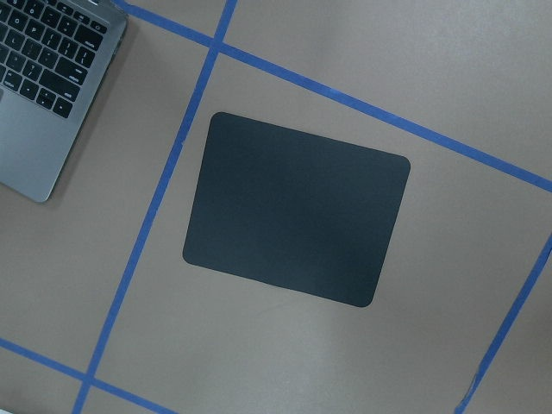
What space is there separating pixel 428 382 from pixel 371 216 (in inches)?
7.77

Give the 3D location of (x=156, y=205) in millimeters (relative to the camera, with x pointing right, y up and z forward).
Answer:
(-128, 0, 425)

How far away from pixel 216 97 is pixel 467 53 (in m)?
0.251

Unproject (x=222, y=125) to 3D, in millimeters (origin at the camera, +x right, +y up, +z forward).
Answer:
(-55, 82, 409)

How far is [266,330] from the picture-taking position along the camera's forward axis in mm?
439

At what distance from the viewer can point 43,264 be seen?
0.442 meters

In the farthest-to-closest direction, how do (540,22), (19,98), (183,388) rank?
(183,388) → (19,98) → (540,22)

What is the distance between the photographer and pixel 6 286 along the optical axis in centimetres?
44.8

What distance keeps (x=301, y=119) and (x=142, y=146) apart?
168 millimetres

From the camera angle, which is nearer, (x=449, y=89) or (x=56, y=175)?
(x=449, y=89)

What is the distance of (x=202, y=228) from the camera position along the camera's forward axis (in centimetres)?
42.6

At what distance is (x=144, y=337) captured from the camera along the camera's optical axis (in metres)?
0.448

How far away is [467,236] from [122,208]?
36.5 cm

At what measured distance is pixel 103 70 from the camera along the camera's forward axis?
399 mm

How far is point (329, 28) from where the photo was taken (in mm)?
390

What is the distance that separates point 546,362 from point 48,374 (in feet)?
1.831

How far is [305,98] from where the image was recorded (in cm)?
40.1

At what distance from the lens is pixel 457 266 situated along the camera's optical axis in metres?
0.417

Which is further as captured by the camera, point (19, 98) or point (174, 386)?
point (174, 386)

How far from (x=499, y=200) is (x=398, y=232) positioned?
0.349ft

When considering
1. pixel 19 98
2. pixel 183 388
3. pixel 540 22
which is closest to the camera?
pixel 540 22

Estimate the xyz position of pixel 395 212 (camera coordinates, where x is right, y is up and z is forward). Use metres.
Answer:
(0.123, -0.007, 0.412)

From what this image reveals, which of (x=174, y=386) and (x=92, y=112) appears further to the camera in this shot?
(x=174, y=386)
